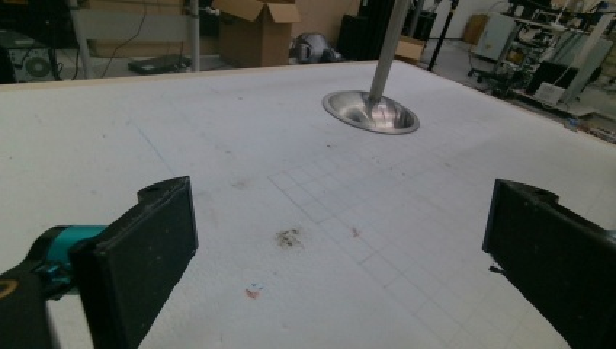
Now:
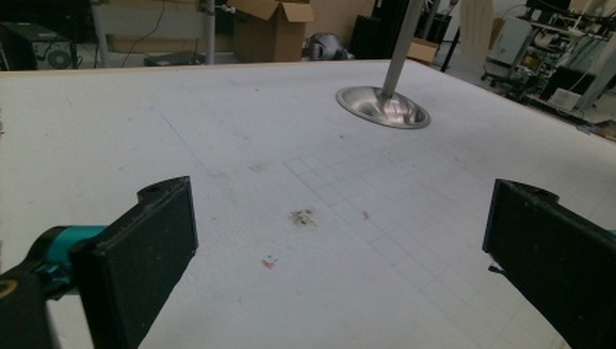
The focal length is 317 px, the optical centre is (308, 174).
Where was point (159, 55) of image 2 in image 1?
[143, 60]
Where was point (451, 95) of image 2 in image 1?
[439, 96]
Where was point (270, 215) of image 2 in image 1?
[255, 238]
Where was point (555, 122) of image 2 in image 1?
[543, 121]
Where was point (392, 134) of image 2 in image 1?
[381, 141]
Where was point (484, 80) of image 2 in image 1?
[471, 76]
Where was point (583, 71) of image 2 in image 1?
[566, 65]
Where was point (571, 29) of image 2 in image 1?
[553, 24]
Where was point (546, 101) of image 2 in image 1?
[532, 95]
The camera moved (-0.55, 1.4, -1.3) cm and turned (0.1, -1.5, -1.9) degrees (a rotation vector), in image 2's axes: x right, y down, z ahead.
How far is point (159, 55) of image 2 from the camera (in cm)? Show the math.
Same point in image 1: (143, 60)
Lens distortion: small
With the camera's turn undone = (143, 60) rotated by (-0.1, 1.5, 1.9) degrees = (157, 57)
Disparity in x = 157 − 159 = -2 px, too small to triangulate
Depth by eye ≈ 217.1 cm
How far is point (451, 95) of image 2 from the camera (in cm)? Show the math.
Same point in image 1: (439, 96)
Lens distortion: small
With the camera's turn undone = (439, 96) rotated by (-0.1, 1.5, 1.9) degrees = (451, 100)
Disparity in y = 100 − 95 = 5 px, too small to triangulate
Depth by eye ≈ 62.4 cm
